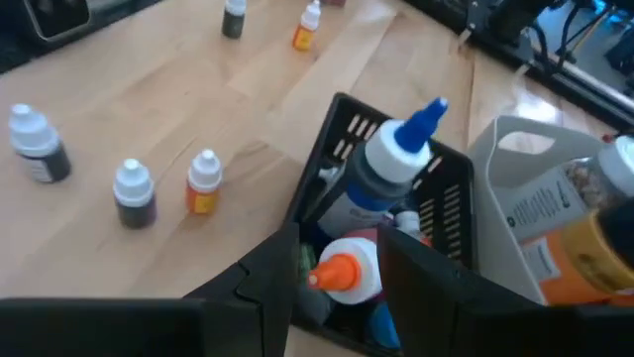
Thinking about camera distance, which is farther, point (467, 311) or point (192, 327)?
point (467, 311)

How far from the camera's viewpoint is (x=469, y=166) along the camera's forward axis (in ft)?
0.741

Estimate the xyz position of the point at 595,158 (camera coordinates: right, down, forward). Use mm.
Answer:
(186, -15, 210)

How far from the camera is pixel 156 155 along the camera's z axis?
0.683ft

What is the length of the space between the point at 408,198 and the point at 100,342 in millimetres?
232

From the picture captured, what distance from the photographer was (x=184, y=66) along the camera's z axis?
262mm

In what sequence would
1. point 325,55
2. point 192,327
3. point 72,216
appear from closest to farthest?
point 192,327
point 72,216
point 325,55

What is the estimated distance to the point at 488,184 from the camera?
21.7 cm

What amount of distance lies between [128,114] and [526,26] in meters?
0.556

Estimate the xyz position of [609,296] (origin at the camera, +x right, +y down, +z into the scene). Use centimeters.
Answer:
(16.4, 6.4, 17.7)

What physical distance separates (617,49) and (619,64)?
0.570 ft

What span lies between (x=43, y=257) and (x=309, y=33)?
27.6 centimetres

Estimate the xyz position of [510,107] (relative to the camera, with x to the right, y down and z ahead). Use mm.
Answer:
(265, -99, 430)

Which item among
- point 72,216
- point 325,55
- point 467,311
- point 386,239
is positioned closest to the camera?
point 467,311

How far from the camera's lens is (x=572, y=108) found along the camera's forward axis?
19.92 inches

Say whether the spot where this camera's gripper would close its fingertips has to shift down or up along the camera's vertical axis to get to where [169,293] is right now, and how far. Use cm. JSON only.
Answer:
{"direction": "down", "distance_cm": 4.0}

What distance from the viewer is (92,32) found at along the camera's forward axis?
0.807 ft

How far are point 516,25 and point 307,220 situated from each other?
50.1cm

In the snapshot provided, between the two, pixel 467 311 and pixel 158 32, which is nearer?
pixel 467 311

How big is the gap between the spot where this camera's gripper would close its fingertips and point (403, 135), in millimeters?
56

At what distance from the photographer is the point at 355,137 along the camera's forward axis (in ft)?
0.766

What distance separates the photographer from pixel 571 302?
191 millimetres

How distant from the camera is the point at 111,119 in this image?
0.694 feet

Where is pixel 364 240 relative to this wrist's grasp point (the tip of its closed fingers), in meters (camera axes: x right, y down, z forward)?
(0.011, 0.007, 0.030)

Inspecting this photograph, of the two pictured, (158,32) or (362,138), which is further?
(158,32)

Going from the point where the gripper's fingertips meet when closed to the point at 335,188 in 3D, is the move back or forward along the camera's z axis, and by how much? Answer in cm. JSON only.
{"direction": "forward", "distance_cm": 5.6}

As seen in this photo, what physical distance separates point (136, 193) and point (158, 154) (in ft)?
0.205
